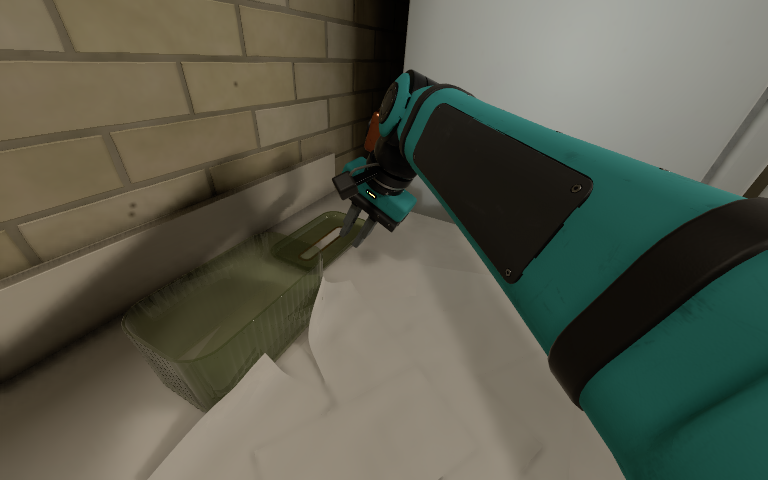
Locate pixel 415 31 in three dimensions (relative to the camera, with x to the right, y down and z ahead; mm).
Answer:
(64, -427, 596)

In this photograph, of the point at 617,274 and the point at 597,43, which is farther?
the point at 597,43

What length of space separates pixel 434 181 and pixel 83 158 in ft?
1.222

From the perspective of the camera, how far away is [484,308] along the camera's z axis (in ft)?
1.398

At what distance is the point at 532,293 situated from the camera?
0.392ft

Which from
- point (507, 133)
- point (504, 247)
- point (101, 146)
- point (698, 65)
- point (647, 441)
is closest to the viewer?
point (647, 441)

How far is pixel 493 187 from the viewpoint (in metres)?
0.155

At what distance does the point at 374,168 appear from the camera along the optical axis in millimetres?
381

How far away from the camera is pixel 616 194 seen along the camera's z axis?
10.2 cm

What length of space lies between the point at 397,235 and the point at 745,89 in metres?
0.579

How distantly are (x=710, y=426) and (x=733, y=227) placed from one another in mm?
49

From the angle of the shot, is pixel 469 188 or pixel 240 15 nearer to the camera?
pixel 469 188

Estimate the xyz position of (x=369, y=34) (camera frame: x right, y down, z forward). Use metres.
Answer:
(-0.035, -0.497, 0.705)

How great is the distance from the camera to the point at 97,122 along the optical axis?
0.312 meters

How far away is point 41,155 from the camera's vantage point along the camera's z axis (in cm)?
28.3

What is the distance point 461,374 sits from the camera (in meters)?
0.335

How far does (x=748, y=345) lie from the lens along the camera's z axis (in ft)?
0.212

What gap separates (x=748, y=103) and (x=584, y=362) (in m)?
0.652

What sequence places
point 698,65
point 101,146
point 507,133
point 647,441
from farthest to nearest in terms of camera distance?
1. point 698,65
2. point 101,146
3. point 507,133
4. point 647,441

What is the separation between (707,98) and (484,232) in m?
0.593

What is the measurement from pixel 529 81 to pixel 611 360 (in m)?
0.608

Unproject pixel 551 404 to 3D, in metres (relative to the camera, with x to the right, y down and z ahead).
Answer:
(0.181, 0.177, 0.314)

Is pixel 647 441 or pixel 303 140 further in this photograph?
pixel 303 140
